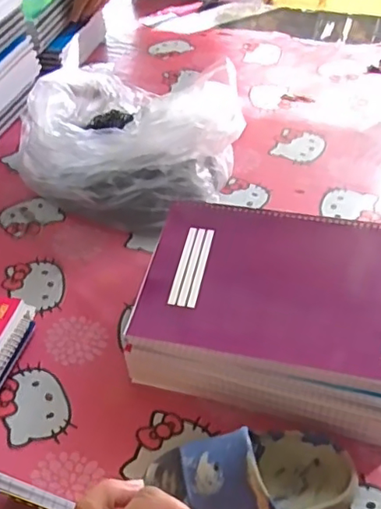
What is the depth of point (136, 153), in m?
0.696
